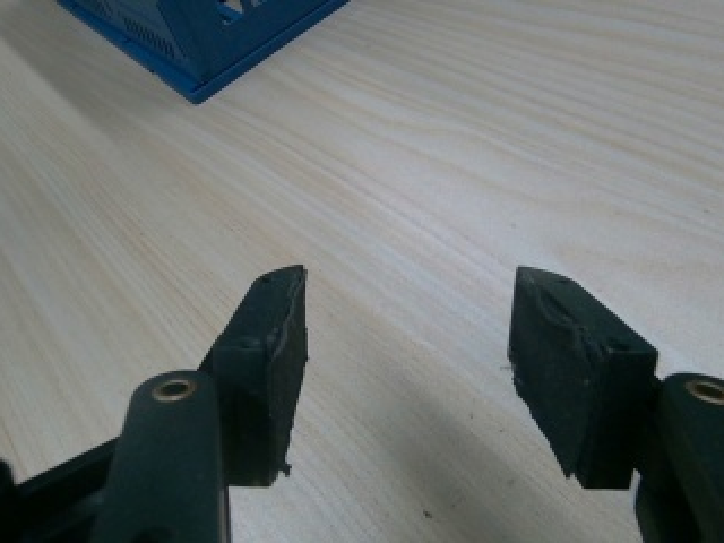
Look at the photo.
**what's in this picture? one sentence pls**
Two dark gripper fingers are held open over a pale wood-grain surface, with part of a blue plastic basket at the top left.

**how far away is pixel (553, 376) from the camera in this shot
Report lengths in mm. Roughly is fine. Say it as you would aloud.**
Eighty millimetres

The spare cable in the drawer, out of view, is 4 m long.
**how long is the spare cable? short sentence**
The spare cable is 4 m long.

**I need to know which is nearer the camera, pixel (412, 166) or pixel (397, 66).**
Pixel (412, 166)

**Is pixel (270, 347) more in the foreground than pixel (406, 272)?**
Yes

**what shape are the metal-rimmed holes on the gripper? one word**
Round

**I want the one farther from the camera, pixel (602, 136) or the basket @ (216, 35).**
The basket @ (216, 35)

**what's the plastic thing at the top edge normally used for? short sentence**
It's normally used for holding and storing items.

